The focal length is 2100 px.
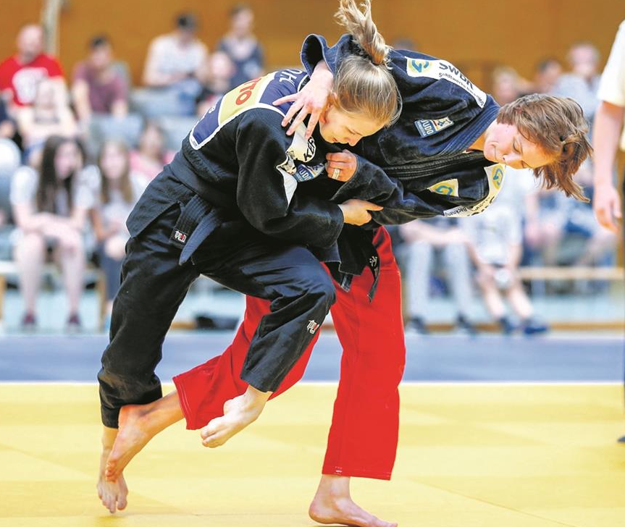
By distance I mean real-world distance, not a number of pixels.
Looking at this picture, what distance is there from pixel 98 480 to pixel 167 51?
661 inches

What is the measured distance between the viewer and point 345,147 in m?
6.34

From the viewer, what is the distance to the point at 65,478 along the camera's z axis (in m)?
7.45

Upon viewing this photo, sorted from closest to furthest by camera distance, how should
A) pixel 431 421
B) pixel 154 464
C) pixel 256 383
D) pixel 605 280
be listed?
pixel 256 383
pixel 154 464
pixel 431 421
pixel 605 280

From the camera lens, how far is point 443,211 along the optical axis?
22.0 ft

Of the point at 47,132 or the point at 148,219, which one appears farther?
the point at 47,132

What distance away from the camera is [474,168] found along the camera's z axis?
6636 mm

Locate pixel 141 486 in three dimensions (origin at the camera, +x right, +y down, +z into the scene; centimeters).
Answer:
(-60, 78, 731)

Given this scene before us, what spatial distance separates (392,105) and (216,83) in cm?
1598

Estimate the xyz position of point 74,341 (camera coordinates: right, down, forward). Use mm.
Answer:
(-1754, 575, 15495)

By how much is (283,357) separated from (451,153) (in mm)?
925

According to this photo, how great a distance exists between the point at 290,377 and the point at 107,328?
33.1 feet

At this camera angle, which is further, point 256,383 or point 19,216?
point 19,216

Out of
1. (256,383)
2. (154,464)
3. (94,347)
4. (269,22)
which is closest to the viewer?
(256,383)

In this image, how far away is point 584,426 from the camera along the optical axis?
968cm

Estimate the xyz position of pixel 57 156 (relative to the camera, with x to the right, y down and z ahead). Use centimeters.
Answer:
(-207, -87, 1708)

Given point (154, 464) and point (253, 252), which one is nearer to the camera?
point (253, 252)

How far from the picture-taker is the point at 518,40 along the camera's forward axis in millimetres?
28648

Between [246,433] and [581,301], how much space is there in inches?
526

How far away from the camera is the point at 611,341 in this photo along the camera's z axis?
16.8 m

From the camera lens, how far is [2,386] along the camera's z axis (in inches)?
446

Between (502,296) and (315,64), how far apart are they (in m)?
13.0

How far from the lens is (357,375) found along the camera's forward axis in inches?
266
